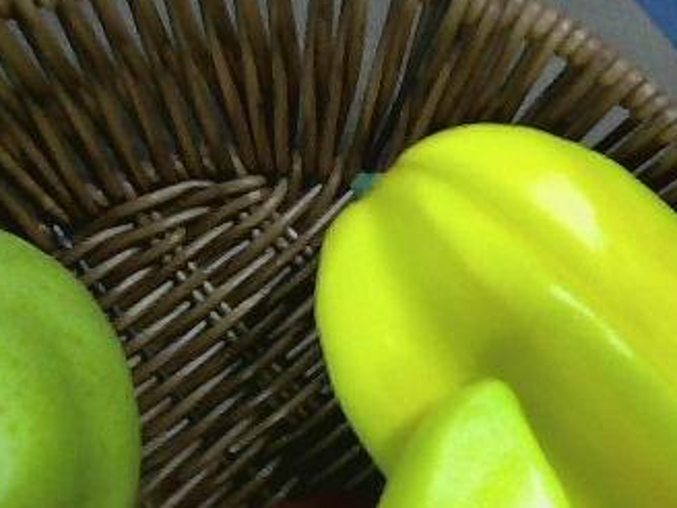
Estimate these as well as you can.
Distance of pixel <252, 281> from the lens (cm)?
20.0 centimeters
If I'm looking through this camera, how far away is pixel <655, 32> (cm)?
21.3 centimeters
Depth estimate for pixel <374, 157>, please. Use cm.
19.9 centimeters
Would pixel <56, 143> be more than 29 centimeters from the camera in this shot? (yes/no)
No
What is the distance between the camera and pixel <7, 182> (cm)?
19.2 centimeters
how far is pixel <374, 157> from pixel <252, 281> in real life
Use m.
0.036 meters
